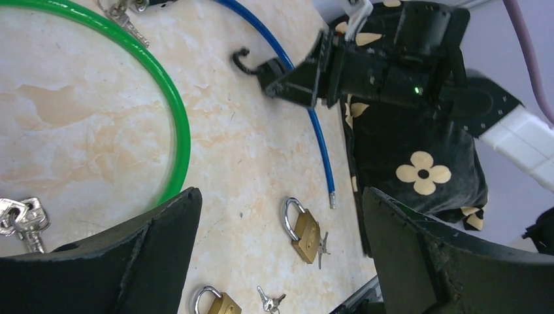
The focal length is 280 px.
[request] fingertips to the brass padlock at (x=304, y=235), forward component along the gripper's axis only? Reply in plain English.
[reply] The axial distance from the jaws to the brass padlock at (x=304, y=235) is 9.8 cm.
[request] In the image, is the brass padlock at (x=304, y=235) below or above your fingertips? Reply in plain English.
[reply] The brass padlock at (x=304, y=235) appears below the fingertips in the image.
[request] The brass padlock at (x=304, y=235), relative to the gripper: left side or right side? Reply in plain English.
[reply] With the gripper as reference, the brass padlock at (x=304, y=235) sits to the right.
